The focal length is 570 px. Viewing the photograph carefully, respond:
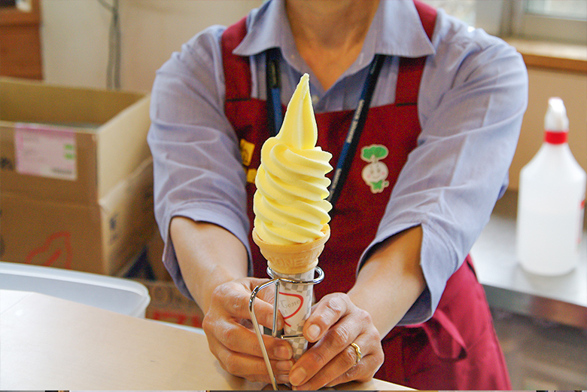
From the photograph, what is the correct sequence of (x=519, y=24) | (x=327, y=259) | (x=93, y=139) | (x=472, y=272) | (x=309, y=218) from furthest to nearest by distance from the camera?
(x=519, y=24)
(x=93, y=139)
(x=472, y=272)
(x=327, y=259)
(x=309, y=218)

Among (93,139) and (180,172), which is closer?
(180,172)

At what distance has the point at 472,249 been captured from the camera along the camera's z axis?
4.99 ft

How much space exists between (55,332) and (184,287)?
28cm

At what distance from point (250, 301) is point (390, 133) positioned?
530mm

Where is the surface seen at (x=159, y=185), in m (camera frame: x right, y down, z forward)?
(-0.25, -0.02, 1.04)

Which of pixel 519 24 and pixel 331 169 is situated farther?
pixel 519 24

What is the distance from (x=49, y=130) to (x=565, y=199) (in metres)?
1.26

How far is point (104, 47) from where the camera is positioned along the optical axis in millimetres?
1903

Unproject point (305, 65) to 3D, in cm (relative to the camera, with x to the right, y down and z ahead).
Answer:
(2, -25, 108)

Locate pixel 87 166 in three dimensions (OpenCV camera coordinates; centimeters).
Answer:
(-51, -7, 141)

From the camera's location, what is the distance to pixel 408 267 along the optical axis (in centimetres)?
83

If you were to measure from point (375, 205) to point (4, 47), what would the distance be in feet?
5.50

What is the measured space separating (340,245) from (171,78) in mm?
473

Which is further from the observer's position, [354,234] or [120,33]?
[120,33]

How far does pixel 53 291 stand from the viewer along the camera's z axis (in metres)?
0.80

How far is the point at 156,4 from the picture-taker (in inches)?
68.5

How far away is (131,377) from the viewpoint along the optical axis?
2.08ft

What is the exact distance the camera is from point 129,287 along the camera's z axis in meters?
0.92

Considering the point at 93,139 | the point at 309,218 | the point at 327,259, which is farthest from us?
the point at 93,139

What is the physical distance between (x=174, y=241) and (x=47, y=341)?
297 millimetres

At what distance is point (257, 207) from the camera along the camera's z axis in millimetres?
575

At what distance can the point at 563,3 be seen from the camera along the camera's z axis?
5.65 ft
